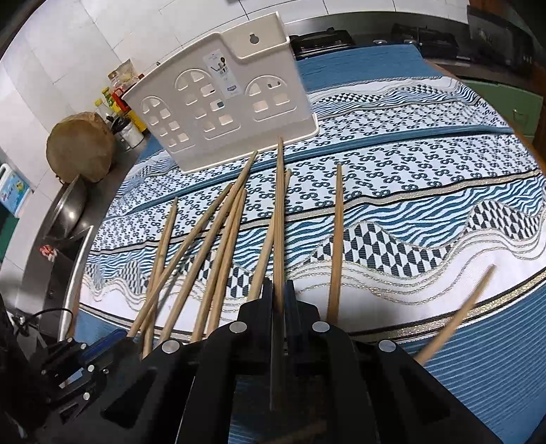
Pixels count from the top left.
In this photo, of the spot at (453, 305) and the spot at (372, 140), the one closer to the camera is the spot at (453, 305).
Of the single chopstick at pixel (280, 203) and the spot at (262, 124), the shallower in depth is the single chopstick at pixel (280, 203).
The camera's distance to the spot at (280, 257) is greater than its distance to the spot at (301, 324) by 6.4 centimetres.
